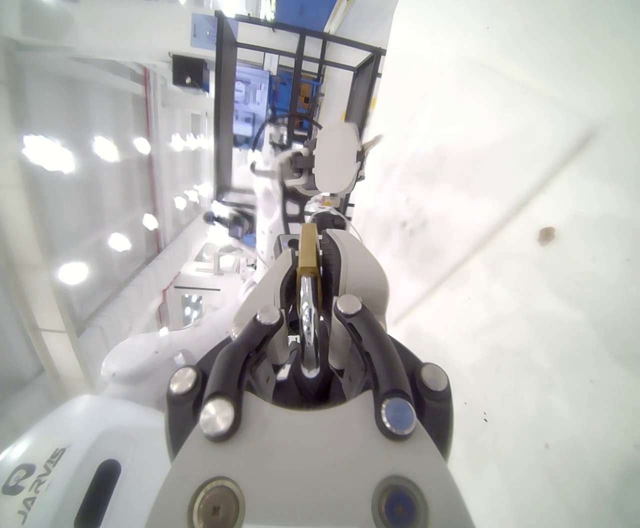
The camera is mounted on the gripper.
Q1. is the camera less than 140 mm away from the point at x=513, y=329
(yes/no)
A1. No

Q2. What margin of depth does the point at x=561, y=231 have over the point at x=278, y=337?
A2. How much farther the point at x=561, y=231 is than the point at x=278, y=337 from the camera: 71 mm.

Q3. The point at x=543, y=304 or the point at x=81, y=105: which one is farther away from the camera?
A3. From the camera's viewpoint, the farther of the point at x=543, y=304 and the point at x=81, y=105 is the point at x=81, y=105.

Q4. How far does the point at x=123, y=406 lie from the point of view of this shot?
A4. The range from the camera to the point at x=123, y=406 is 299 mm.

